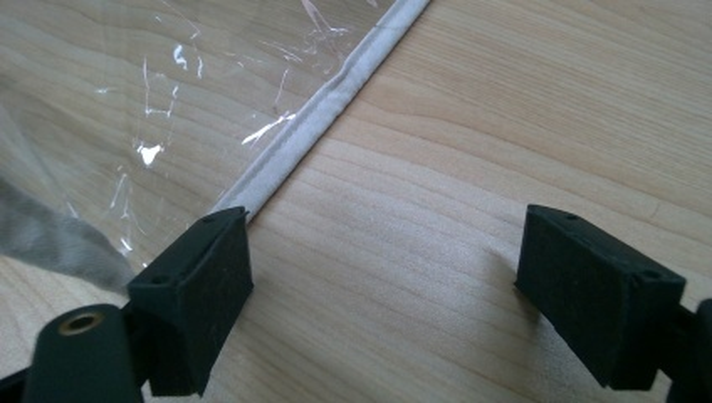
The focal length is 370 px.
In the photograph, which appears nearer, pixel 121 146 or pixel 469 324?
pixel 469 324

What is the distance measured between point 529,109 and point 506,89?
0.040 feet

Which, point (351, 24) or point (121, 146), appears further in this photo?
point (351, 24)

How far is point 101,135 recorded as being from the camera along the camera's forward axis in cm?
13.1

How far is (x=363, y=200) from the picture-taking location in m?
0.117

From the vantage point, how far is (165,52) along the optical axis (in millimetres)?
152

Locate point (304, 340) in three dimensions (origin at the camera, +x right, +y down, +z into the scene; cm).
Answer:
(-1.3, 3.7, 9.7)

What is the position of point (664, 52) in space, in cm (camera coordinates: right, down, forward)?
(12.8, -6.1, 15.0)

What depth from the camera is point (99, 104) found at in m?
0.138

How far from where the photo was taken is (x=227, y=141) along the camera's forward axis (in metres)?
0.129

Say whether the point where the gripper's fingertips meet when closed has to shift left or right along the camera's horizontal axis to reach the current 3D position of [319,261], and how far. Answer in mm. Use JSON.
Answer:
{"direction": "left", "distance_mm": 19}

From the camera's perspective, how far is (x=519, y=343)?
9.6 centimetres

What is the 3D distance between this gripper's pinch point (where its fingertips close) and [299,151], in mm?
39

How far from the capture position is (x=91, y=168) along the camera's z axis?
0.124m

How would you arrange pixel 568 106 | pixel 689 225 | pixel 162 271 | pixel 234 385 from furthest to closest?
pixel 568 106
pixel 689 225
pixel 234 385
pixel 162 271

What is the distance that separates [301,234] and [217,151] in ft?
0.146

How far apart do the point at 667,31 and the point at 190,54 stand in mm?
204

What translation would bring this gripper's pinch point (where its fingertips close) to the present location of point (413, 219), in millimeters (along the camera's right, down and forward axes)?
(9, -1, 2)

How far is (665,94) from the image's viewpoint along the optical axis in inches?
5.45

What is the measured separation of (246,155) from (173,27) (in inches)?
3.16

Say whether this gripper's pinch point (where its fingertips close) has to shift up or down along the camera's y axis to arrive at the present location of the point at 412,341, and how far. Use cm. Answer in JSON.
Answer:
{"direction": "down", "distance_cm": 3.1}

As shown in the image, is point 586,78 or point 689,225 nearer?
point 689,225

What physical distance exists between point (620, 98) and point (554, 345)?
10.1 cm

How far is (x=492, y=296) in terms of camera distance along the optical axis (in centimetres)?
10.2

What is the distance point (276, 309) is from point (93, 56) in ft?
0.448

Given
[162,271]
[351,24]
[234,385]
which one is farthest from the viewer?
[351,24]

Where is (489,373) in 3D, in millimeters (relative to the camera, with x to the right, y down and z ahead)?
(34, 44, 93)
